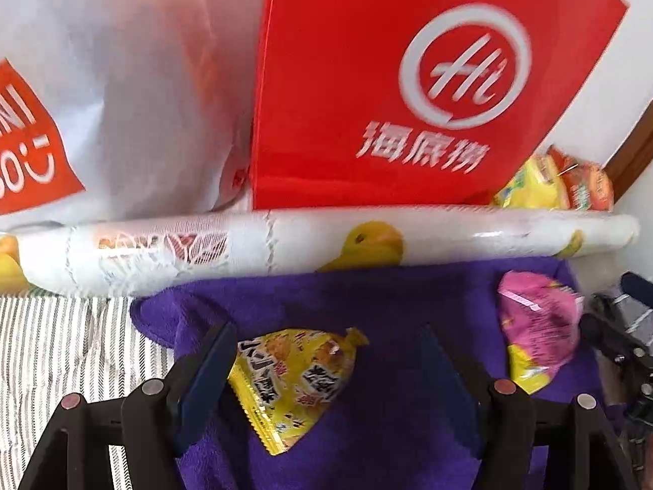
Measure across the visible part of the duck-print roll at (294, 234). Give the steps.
Real size ≈ 3.7 cm
Endpoints: (292, 210), (298, 274)
Size in the image = √((298 − 292)² + (274 − 210)²) = 64 px
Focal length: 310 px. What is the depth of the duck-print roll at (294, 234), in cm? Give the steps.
Depth = focal length × real size ÷ size in the image = 310 × 3.7 ÷ 64 = 17.9 cm
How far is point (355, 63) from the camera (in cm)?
13.4
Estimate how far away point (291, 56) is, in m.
0.126
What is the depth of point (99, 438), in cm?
5.3
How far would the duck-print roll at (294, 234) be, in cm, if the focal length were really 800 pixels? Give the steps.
Depth = focal length × real size ÷ size in the image = 800 × 3.7 ÷ 64 = 46.2 cm
